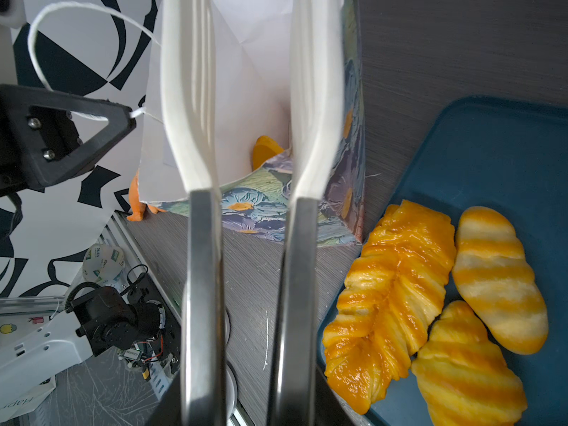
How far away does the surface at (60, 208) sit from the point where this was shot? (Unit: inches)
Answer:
The surface at (60, 208) sits about 19.1 inches away.
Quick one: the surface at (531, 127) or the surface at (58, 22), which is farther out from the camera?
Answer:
The surface at (58, 22) is further away.
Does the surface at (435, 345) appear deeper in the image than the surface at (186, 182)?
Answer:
Yes
